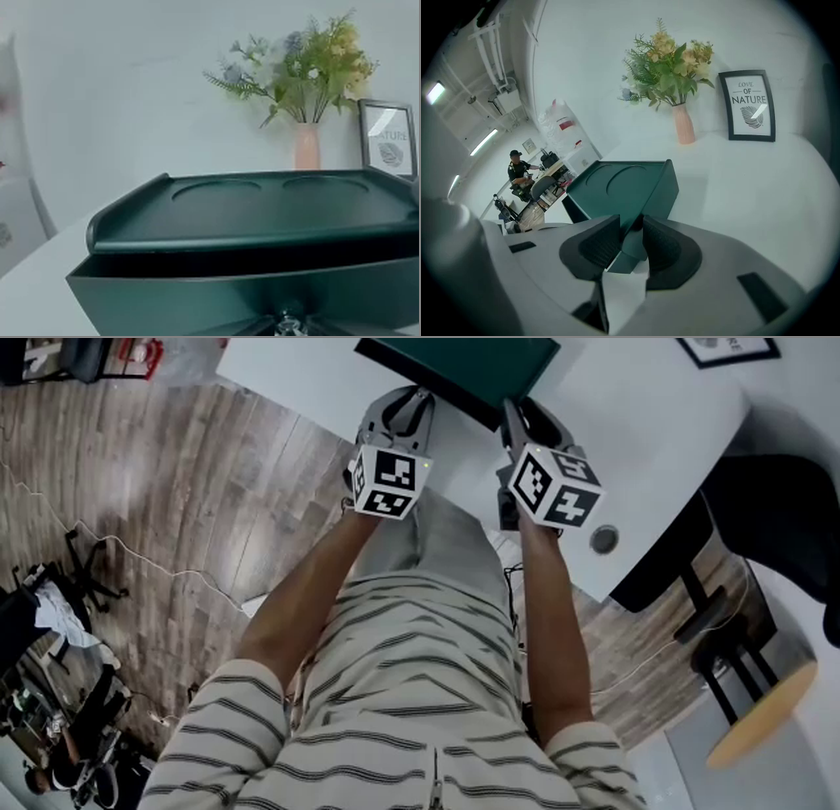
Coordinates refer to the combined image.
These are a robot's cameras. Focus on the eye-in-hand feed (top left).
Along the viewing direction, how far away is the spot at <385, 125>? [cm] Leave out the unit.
40.8
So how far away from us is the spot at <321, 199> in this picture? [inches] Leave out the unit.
5.7
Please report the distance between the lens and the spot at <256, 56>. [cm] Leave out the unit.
42.0
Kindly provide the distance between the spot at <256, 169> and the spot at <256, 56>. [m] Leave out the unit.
0.253
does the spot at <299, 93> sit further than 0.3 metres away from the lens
Yes.
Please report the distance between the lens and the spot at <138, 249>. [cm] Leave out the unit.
13.3
